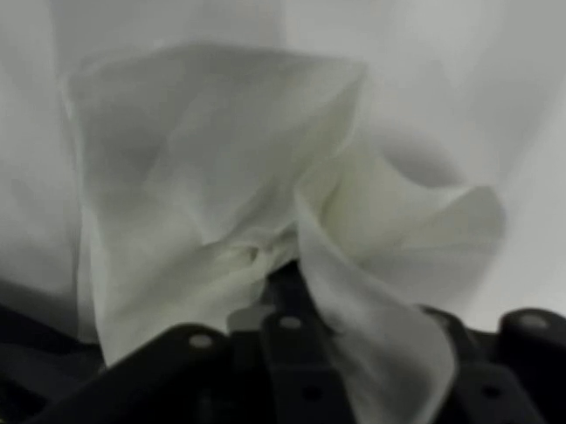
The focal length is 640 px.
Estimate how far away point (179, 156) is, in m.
0.161
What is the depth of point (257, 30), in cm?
14.2
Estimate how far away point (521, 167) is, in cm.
14.1
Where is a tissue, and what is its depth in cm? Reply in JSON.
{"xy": [189, 145], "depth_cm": 15.9}
